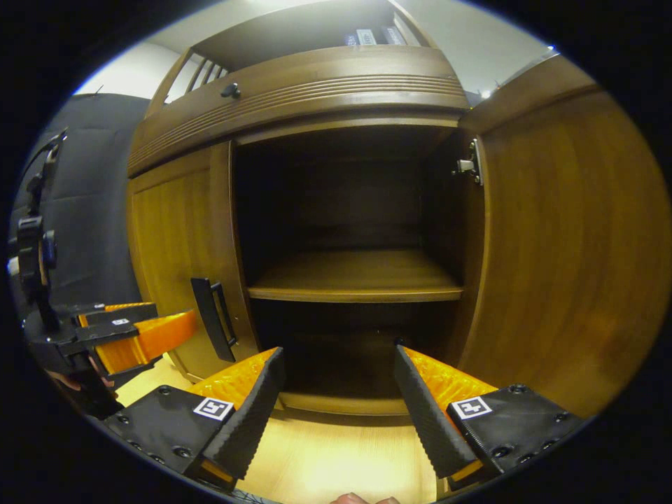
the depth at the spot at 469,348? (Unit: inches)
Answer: 8 in
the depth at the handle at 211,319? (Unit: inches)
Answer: 10 in
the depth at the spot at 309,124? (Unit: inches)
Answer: 9 in
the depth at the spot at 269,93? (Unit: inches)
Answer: 8 in
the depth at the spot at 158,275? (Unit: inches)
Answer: 12 in
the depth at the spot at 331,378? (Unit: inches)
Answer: 15 in
